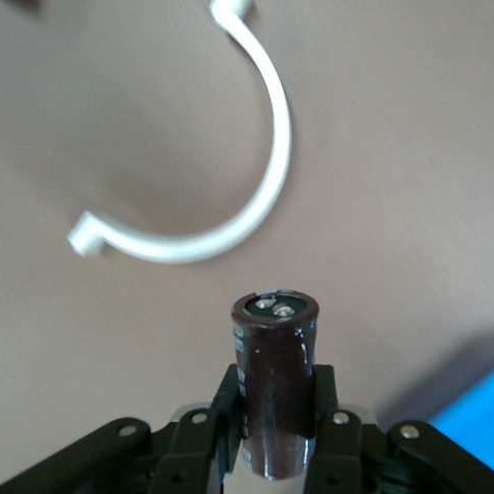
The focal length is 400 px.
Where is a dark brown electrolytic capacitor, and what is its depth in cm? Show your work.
Position in the image: (275, 321)
Edges: (240, 384), (313, 384)
Span in pixels = 313 - 240 = 73 px
Physical span: about 2.4 cm
Depth = focal length * physical span / span in pixels = 400 * 2.4 / 73 = 13.2 cm
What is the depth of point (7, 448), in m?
0.340
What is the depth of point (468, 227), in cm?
27.8
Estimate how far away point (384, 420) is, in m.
0.320
